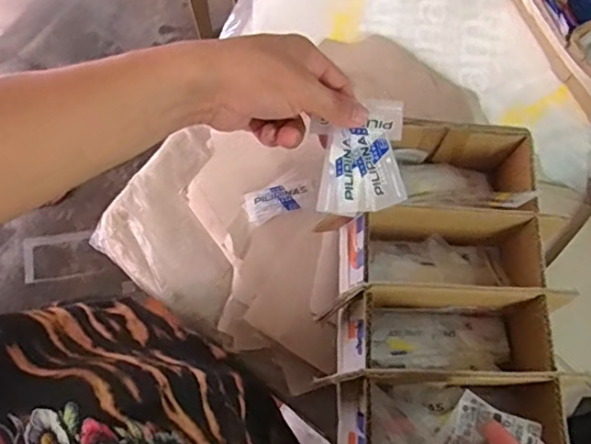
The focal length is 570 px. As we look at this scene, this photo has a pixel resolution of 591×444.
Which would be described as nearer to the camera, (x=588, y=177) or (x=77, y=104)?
(x=77, y=104)

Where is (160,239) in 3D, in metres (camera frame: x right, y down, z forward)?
(-0.137, 0.018, 0.580)

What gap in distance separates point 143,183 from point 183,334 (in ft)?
0.587

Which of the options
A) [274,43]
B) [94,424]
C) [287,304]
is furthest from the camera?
[287,304]

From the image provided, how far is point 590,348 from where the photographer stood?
53.9 cm

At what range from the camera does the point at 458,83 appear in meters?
0.610

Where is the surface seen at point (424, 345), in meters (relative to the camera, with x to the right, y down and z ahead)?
(0.109, 0.104, 0.484)

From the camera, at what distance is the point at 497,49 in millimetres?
616

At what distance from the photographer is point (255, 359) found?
0.551m

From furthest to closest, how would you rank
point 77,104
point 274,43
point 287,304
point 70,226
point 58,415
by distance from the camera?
point 70,226
point 287,304
point 274,43
point 77,104
point 58,415

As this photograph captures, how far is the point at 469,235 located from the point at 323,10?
0.301 metres

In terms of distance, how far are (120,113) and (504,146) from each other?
0.340 m

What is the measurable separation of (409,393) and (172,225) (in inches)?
11.13

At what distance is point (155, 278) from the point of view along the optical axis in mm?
577

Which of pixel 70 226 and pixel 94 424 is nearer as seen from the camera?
pixel 94 424

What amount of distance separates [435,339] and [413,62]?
0.301 metres

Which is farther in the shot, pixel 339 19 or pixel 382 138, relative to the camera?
pixel 339 19

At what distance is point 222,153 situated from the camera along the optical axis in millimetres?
573

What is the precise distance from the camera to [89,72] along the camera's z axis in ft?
1.138

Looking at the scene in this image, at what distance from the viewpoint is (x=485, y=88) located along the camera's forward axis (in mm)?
609

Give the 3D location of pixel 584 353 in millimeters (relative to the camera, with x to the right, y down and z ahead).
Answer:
(272, 124, 538)

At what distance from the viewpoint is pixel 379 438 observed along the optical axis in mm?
458

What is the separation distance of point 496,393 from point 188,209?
33.3cm
